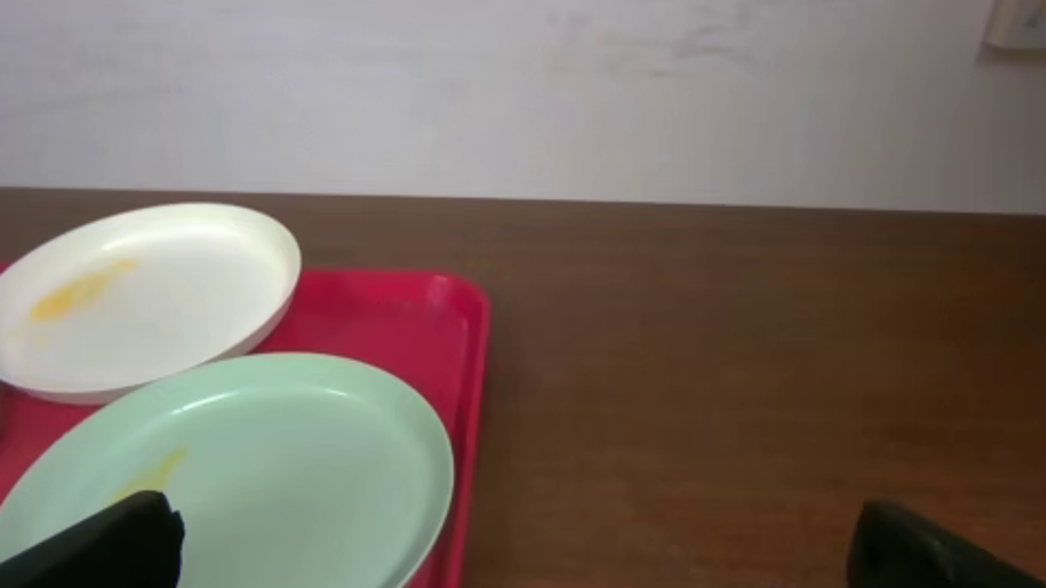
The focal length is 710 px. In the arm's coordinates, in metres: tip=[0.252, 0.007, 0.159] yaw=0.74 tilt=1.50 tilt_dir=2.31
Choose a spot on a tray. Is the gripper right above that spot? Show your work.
Tray: pixel (398, 320)
Where the gripper would land: below the picture
Gap right in the picture ≈ -0.075 m
Gap up in the picture ≈ 0.315 m
Picture right, in the arm's axes = (cos(yaw), sin(yaw)) = (cos(0.74), sin(0.74)) = (0.738, 0.674)
Picture up, in the arm's axes = (-sin(yaw), cos(yaw)) = (-0.674, 0.738)
Move = gap right · picture right + gap up · picture up = -0.075 · (0.738, 0.674) + 0.315 · (-0.674, 0.738) = (-0.268, 0.182) m
Target = tip + move = (0.252, 0.007) + (-0.268, 0.182) = (-0.016, 0.189) m
Length of the move = √((-0.268)² + 0.182²) = 0.324 m
Lined up (within 0.02 m)? 0.324 ≥ 0.02, so no
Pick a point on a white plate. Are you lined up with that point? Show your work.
White plate: pixel (148, 296)
Where the gripper would land: below the picture
Gap right in the picture ≈ -0.243 m
Gap up in the picture ≈ 0.330 m
Picture right, in the arm's axes = (cos(yaw), sin(yaw)) = (cos(0.74), sin(0.74)) = (0.738, 0.674)
Picture up, in the arm's axes = (-sin(yaw), cos(yaw)) = (-0.674, 0.738)
Move = gap right · picture right + gap up · picture up = -0.243 · (0.738, 0.674) + 0.330 · (-0.674, 0.738) = (-0.402, 0.080) m
Target = tip + move = (0.252, 0.007) + (-0.402, 0.080) = (-0.150, 0.087) m
Length of the move = √((-0.402)² + 0.080²) = 0.410 m
Lined up (within 0.02 m)? 0.410 ≥ 0.02, so no
